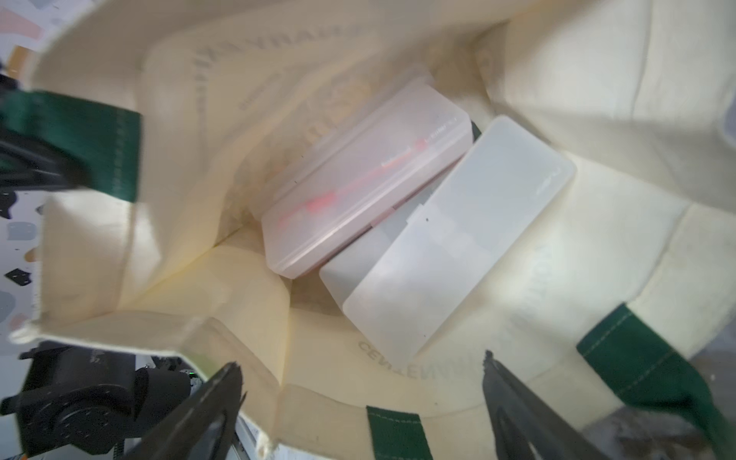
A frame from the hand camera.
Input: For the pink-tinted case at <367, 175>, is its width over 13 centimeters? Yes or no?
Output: no
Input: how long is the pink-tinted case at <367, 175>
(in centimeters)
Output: 19.4 centimeters
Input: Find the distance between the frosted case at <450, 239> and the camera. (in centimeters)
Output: 20.3 centimeters
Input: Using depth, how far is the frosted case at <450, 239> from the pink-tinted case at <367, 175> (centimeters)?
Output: 8.3 centimeters
